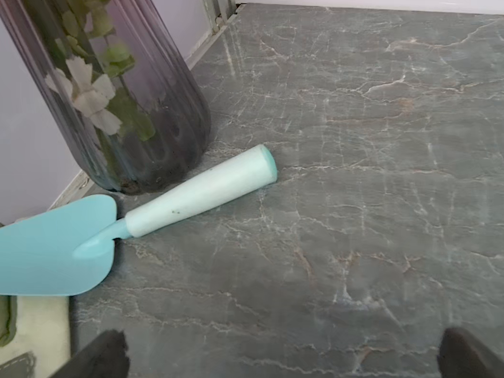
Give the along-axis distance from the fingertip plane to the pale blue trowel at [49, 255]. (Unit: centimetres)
10.2 centimetres
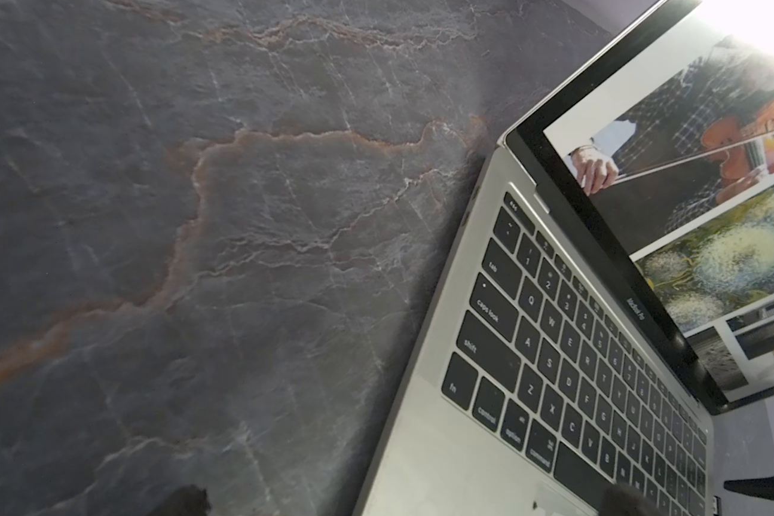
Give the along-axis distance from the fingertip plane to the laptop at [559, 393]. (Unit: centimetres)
9.8 centimetres
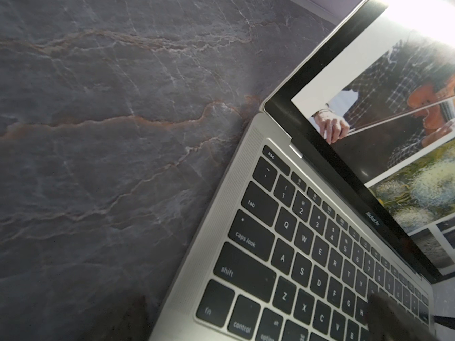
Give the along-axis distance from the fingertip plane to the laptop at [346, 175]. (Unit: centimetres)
10.8 centimetres
